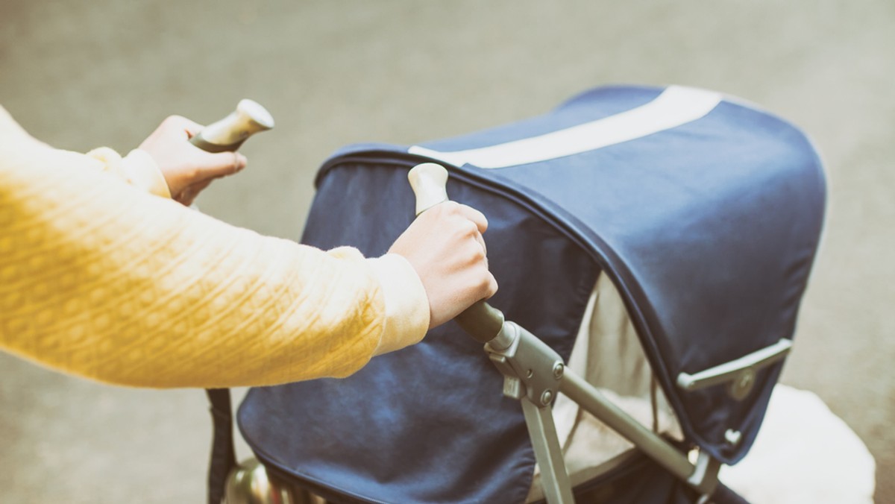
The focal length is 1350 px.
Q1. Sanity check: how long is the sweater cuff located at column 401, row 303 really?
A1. About 7.1 cm.

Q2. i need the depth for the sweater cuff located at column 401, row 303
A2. About 102.0 cm.

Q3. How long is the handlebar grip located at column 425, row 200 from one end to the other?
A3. About 15.4 cm.

